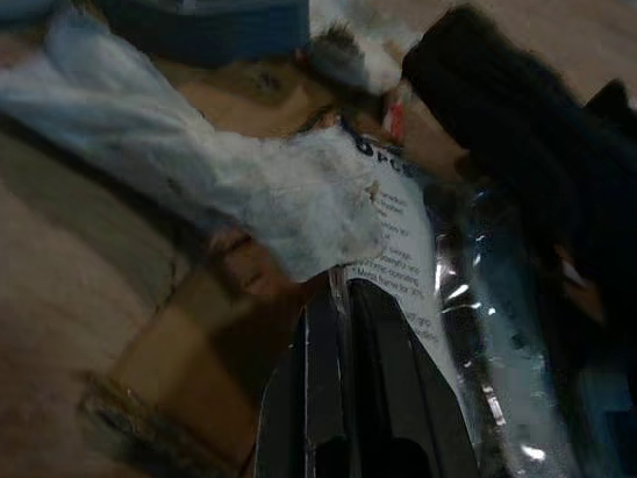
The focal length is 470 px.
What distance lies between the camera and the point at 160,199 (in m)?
0.13

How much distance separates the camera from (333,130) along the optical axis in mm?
127

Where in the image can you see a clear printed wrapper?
(423,273)

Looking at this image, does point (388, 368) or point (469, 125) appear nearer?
point (388, 368)

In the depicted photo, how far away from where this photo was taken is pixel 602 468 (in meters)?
0.12

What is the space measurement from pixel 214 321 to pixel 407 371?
73 millimetres

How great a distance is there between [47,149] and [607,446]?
0.588ft

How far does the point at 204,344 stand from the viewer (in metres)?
0.13

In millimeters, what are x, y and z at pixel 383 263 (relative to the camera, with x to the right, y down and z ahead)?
(18, 7, 131)

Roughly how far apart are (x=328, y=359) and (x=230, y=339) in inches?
2.44

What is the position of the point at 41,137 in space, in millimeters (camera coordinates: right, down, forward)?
(-85, -31, 143)

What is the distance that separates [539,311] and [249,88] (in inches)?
5.16

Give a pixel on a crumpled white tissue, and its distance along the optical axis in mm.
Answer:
[226,180], 112 mm

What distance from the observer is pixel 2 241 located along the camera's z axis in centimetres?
12.4

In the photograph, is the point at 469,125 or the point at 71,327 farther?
the point at 469,125

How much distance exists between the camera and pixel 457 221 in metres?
0.16

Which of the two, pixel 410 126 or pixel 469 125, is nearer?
pixel 469 125

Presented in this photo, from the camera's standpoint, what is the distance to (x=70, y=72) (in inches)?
4.97

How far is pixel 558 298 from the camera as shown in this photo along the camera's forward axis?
15.4cm
